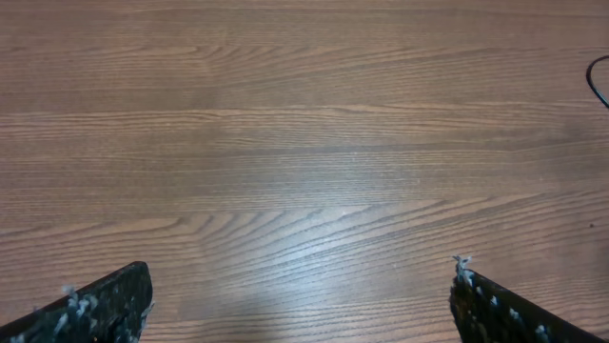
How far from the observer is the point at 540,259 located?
0.415m

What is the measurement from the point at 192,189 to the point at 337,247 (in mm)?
203

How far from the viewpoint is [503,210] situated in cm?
43.9

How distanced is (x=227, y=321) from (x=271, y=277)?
68mm

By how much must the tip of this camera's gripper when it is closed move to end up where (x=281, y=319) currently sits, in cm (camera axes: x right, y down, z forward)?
(-2.7, 13.7, 26.2)

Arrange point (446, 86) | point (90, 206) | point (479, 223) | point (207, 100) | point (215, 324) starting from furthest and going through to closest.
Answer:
1. point (446, 86)
2. point (207, 100)
3. point (479, 223)
4. point (90, 206)
5. point (215, 324)

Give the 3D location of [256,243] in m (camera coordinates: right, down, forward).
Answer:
(-0.062, 0.089, 0.388)

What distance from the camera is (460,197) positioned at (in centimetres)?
44.0

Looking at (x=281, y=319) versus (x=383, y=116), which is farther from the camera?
(x=383, y=116)

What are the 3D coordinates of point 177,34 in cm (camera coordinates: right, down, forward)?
(-21.1, -22.6, 50.6)

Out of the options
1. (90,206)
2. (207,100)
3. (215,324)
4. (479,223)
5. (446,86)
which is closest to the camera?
(215,324)

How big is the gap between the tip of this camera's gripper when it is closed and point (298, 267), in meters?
0.299

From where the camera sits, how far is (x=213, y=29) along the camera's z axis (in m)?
0.518

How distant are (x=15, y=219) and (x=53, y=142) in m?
0.107

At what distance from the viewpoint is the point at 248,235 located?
0.391 m

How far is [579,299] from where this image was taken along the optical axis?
40.0 centimetres

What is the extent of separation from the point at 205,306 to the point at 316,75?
0.368m

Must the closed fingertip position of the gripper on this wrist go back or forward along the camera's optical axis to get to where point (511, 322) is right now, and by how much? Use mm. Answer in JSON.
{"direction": "back", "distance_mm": 26}

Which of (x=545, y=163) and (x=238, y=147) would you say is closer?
(x=238, y=147)

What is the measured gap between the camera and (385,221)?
416 millimetres

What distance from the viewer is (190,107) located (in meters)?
0.455

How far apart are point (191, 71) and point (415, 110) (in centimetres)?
35.7

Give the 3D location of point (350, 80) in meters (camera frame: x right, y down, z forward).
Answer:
(0.073, -0.149, 0.503)

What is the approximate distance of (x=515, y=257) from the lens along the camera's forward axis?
41.3 cm

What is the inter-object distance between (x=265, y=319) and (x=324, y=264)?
0.094 m

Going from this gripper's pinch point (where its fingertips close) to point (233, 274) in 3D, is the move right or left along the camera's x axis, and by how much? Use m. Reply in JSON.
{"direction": "left", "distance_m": 0.086}

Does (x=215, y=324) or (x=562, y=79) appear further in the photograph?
(x=562, y=79)
